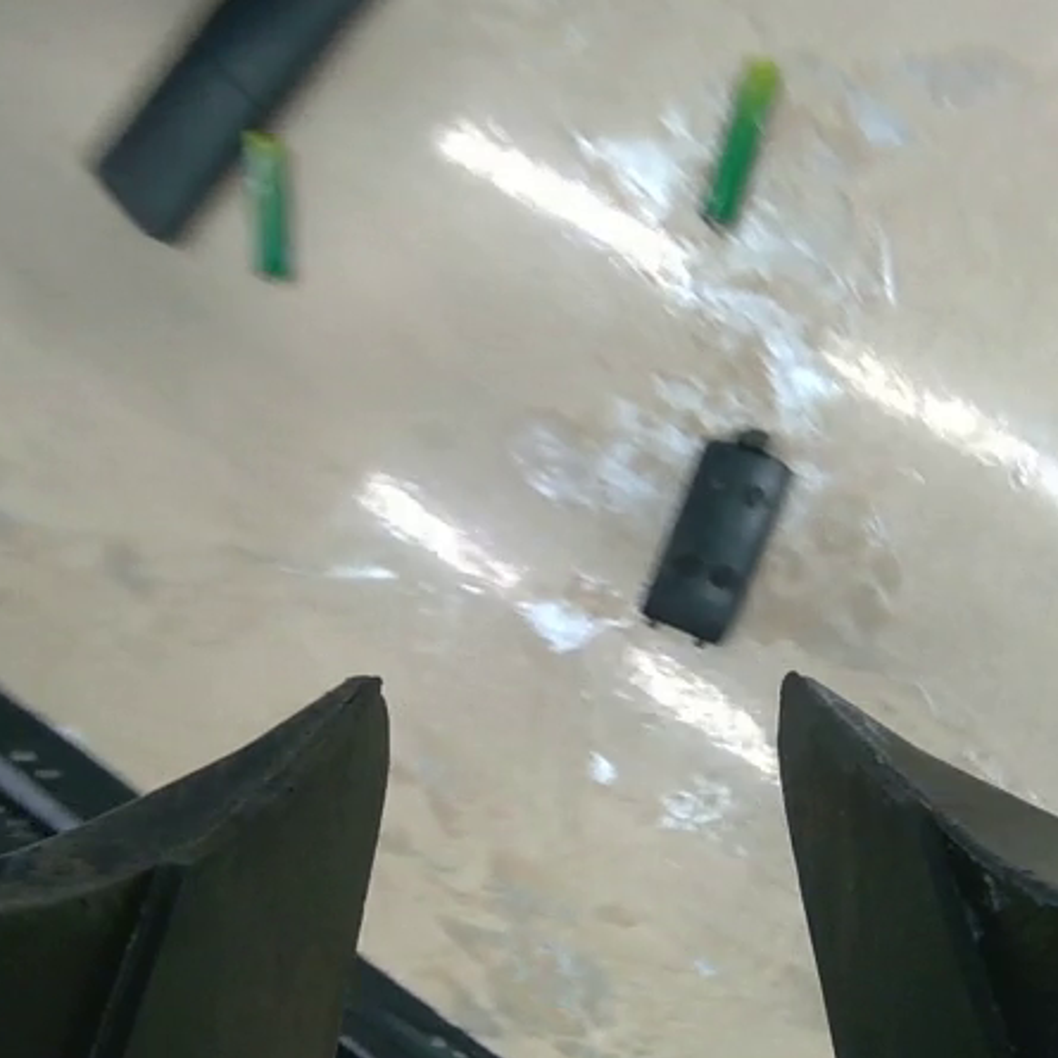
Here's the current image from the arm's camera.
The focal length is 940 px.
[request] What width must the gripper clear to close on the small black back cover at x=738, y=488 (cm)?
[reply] 2.6 centimeters
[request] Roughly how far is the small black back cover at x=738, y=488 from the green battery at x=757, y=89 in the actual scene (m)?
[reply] 0.109 meters
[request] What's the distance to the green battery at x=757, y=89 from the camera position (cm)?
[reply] 25.4 centimeters
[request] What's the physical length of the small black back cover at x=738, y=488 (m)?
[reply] 0.062 meters
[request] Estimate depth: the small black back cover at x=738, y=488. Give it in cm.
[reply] 27.1 centimeters
